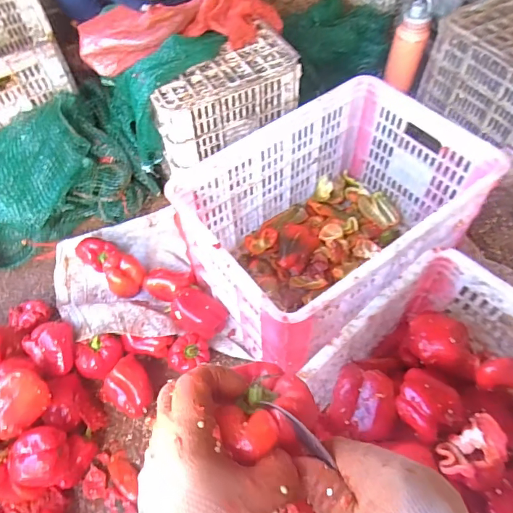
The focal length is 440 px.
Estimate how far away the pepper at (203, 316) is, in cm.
89.0
